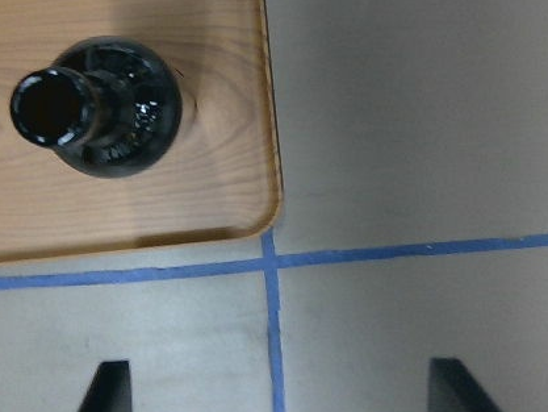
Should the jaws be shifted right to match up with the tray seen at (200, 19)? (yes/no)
no
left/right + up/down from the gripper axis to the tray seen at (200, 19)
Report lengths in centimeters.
left: 3.4 cm / up: 13.4 cm
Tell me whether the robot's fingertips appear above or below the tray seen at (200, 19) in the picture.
below
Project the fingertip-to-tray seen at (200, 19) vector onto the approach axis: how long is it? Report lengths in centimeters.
30.5 cm
